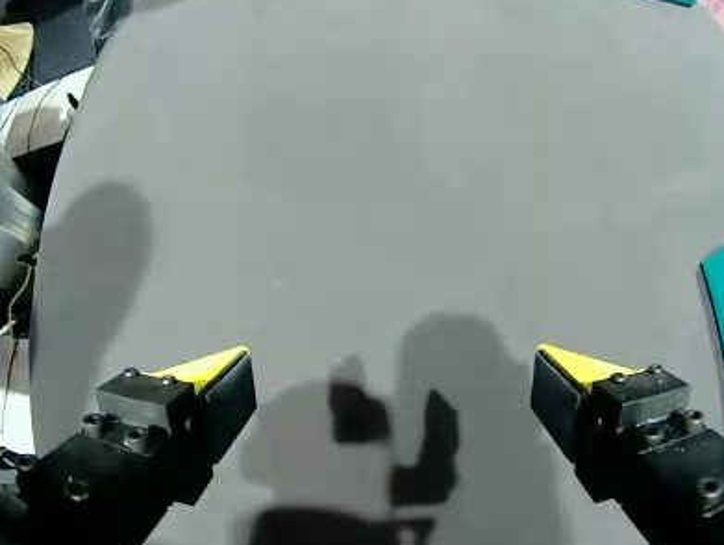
**Question:** The point at (278, 58) is less than 200mm from camera, true? True or false?
**Answer:** False.

**Question:** The point at (367, 282) is less than 200mm from camera, true? True or false?
**Answer:** False.

**Question:** The point at (204, 112) is less than 200mm from camera, true? True or false?
**Answer:** False.

**Question:** The point at (615, 273) is less than 110mm from camera, true? True or false?
**Answer:** False.

**Question:** The point at (345, 26) is less than 200mm from camera, true? True or false?
**Answer:** False.

**Question:** The point at (132, 455) is less than 120mm from camera, true? True or false?
**Answer:** True.

**Question:** Distance from camera to the point at (243, 143): does it exceed 400mm? True or false?
**Answer:** False.

**Question:** Straight-line distance, the point at (243, 143) to the point at (615, 273)? (in mm) Roughly is fine.
**Answer:** About 322mm.

